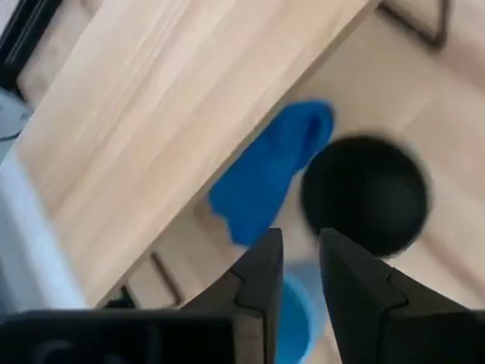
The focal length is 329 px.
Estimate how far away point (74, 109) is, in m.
0.290
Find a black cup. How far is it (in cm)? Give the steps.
Location: (367, 194)
Opposite edges: (306, 172), (427, 214)
Size in pixels = √((427 − 306)² + (214 − 172)²) = 128 px
Physical size ≈ 7.5 cm
Distance = focal length × physical size ÷ size in pixels = 329 × 7.5 ÷ 128 = 19.3 cm
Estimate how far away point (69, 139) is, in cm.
29.2
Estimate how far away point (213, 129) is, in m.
0.223
